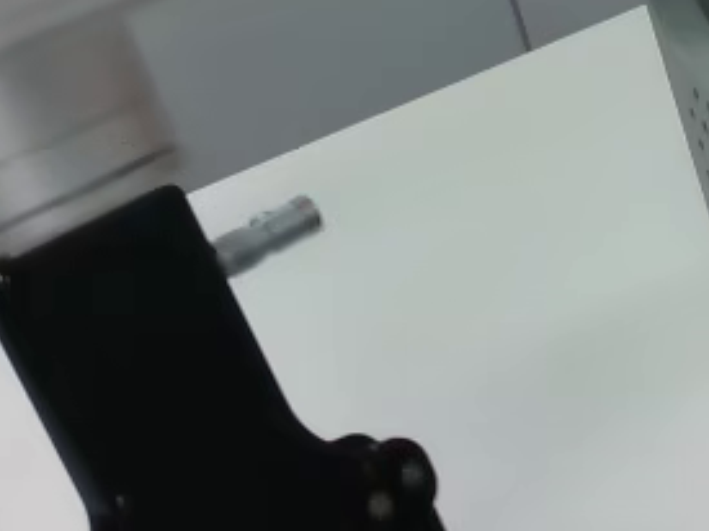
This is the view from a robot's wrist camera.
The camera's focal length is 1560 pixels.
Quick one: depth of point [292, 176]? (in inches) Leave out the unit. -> 28.1
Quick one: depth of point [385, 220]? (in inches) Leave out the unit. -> 25.6
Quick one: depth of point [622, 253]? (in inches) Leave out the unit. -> 22.4
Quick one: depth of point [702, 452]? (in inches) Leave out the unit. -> 18.4
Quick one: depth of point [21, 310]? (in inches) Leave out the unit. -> 11.3
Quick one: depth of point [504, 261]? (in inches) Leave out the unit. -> 23.3
